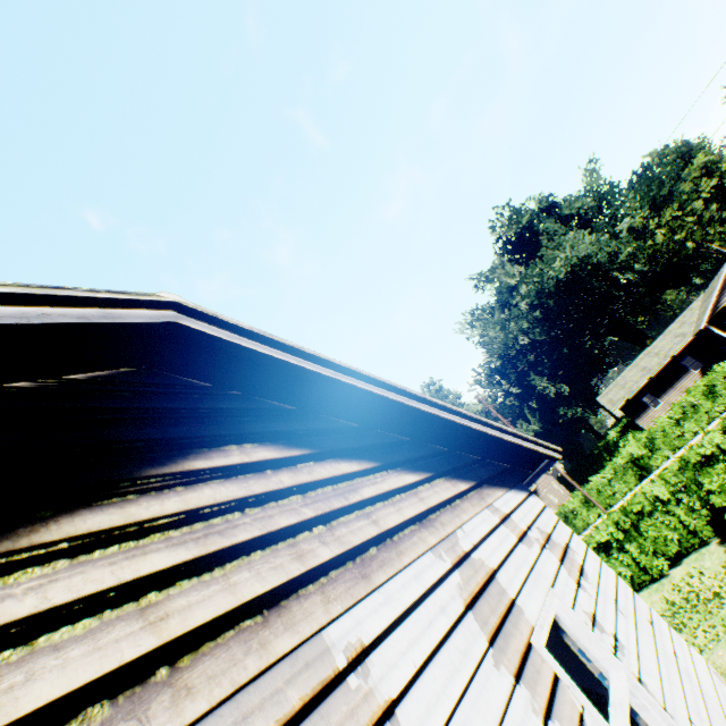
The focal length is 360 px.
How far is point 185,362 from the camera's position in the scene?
2.89m

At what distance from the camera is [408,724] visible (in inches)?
71.0

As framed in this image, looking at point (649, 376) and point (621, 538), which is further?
point (649, 376)

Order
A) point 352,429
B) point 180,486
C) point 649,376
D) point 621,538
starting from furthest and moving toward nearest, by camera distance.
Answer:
point 649,376, point 621,538, point 352,429, point 180,486

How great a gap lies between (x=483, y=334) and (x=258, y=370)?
221ft

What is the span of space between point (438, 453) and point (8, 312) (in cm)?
431

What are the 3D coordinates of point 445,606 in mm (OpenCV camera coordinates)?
(590, 1746, 2605)

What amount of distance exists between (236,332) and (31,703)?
2.20 meters

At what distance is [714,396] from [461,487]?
97.0 feet

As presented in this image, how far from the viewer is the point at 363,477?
3.32 metres

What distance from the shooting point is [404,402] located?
13.1 ft

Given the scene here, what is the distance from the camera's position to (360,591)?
2.27m

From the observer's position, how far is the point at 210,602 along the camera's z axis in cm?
172

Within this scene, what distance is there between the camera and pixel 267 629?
1773mm

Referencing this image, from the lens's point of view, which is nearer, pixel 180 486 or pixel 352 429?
pixel 180 486

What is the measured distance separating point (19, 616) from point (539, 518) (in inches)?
211

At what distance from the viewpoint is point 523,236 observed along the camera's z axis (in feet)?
215

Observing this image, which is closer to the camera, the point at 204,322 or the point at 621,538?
the point at 204,322

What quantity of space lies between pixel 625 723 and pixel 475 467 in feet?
9.00

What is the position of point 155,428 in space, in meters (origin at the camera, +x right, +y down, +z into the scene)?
(-1.35, 0.43, 2.37)

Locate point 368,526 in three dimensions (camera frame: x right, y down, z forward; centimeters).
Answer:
(4, 127, 280)

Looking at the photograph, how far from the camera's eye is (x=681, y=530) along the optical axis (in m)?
11.5

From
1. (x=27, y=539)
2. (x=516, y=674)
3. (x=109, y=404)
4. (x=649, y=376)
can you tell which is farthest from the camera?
(x=649, y=376)
